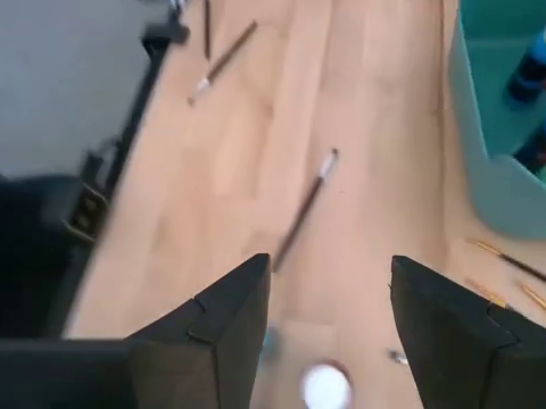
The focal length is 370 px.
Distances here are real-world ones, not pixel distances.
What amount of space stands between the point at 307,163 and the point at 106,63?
1.600m

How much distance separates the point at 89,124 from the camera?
1544 mm

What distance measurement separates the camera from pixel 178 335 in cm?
6.1

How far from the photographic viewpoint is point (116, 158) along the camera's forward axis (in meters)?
0.421

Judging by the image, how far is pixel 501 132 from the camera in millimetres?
359

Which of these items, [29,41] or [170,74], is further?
[29,41]

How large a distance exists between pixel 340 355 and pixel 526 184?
193mm

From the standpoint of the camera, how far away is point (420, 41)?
1.387 ft

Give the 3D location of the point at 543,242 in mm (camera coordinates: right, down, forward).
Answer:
(244, 34, 312)

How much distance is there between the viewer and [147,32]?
0.483 meters

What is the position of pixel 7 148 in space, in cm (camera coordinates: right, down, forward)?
(-106.3, -22.6, 155.9)

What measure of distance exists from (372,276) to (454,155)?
0.499 ft

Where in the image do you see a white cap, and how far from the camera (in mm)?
(328, 385), 209 mm

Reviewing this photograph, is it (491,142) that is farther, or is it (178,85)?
(178,85)

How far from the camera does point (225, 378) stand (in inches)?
2.60

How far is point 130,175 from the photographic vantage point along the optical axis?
1.344 ft

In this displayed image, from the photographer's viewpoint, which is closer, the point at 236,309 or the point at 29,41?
the point at 236,309

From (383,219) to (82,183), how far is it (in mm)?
285
